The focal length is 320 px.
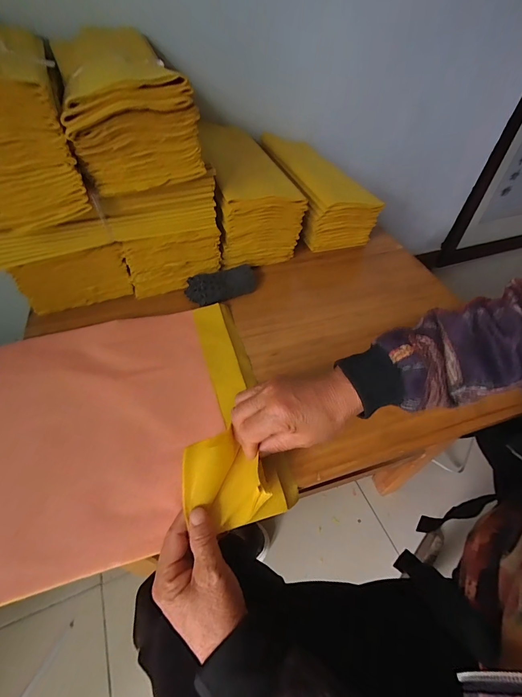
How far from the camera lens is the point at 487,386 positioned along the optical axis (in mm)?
296

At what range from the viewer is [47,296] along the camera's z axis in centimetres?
45.7

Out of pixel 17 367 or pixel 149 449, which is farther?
pixel 17 367

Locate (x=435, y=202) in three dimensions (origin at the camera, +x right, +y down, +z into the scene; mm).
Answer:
(605, -505, 1091)

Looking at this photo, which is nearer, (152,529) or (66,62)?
(152,529)

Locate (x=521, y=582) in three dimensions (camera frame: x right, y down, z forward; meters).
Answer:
(0.179, 0.161, 0.217)

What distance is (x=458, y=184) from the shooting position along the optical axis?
107.1 centimetres

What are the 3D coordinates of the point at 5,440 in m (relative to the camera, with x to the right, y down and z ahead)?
(-0.272, 0.098, 0.337)

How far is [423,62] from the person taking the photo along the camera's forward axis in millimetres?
520

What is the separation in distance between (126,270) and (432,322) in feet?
1.368

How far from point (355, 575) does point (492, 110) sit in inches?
48.09

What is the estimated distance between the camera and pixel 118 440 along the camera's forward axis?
33.9cm

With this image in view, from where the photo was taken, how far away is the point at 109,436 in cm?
34.0

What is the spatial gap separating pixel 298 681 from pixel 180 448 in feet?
0.672

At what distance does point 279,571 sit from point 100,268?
2.185 feet

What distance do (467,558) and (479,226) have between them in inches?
56.36

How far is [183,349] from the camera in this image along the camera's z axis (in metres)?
0.427

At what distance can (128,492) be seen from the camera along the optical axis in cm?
30.8

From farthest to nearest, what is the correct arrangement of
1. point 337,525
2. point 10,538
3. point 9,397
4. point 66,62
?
point 337,525
point 66,62
point 9,397
point 10,538

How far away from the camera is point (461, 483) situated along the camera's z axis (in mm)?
764

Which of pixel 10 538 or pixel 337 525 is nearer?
pixel 10 538

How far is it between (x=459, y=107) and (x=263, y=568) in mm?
1057

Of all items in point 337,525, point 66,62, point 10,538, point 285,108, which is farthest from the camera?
point 337,525
